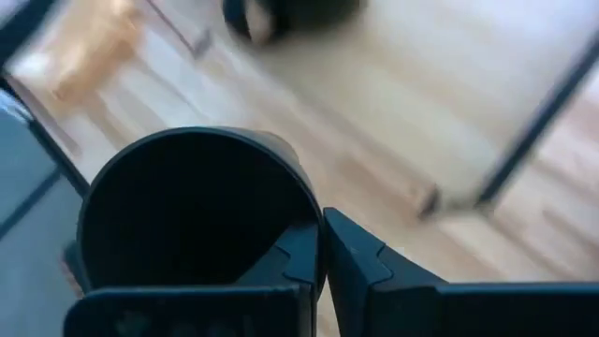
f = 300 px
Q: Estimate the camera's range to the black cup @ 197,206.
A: 14.2 cm
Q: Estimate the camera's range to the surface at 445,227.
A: 34.0 cm
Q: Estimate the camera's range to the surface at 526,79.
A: 35.8 cm
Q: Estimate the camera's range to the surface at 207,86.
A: 43.6 cm
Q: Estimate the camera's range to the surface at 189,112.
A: 43.2 cm
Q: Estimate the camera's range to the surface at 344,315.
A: 7.6 cm
